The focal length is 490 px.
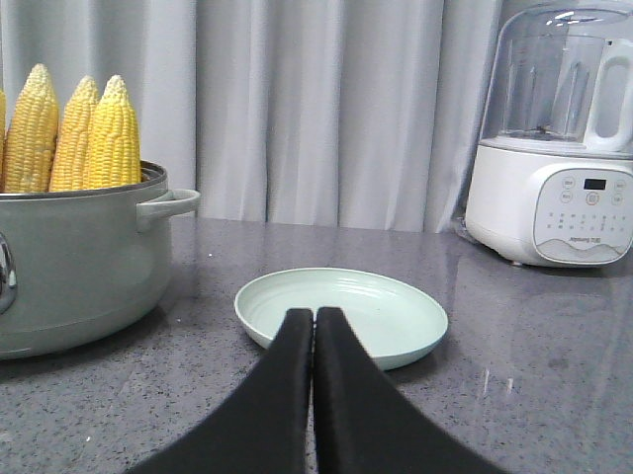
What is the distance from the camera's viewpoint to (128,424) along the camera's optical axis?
31.9cm

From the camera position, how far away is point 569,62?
0.714 meters

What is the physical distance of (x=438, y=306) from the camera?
46.2 centimetres

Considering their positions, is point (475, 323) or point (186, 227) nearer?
point (475, 323)

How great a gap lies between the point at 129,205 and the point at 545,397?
358 mm

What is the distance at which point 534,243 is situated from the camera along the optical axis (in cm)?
67.3

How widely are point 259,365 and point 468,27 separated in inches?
31.98

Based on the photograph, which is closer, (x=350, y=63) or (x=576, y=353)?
(x=576, y=353)

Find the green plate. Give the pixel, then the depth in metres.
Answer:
(386, 318), 0.482 metres

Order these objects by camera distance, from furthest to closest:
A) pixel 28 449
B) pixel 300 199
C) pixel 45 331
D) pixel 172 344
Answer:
pixel 300 199
pixel 172 344
pixel 45 331
pixel 28 449

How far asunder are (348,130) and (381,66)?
0.383 feet

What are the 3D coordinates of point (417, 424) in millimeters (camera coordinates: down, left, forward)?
(29, -15, 70)

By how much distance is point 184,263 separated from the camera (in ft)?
2.055

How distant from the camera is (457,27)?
78.3 cm

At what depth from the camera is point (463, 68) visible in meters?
0.799

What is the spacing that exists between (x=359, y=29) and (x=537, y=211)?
15.62 inches

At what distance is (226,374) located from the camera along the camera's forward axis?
382 millimetres

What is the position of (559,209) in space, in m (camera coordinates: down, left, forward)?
(-0.016, -0.323, 0.653)
